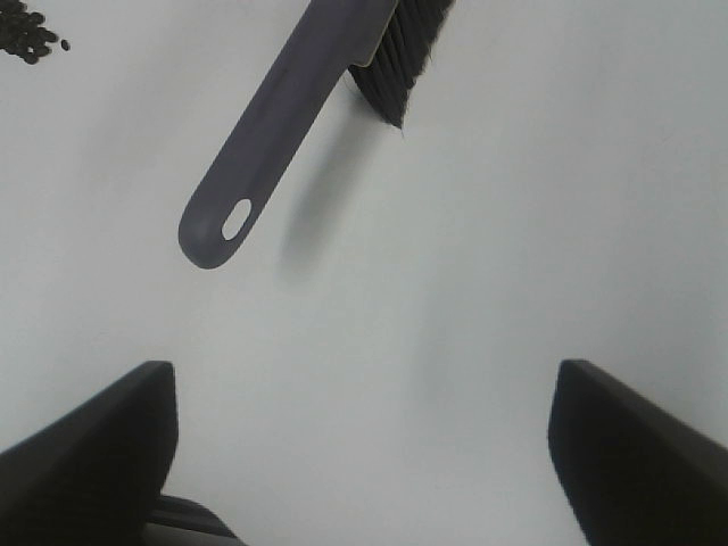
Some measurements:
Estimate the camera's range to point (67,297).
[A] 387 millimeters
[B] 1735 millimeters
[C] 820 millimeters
A
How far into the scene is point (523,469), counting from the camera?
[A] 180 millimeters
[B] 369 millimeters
B
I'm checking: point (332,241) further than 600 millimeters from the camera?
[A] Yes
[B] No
B
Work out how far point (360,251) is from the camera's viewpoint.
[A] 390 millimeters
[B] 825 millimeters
A
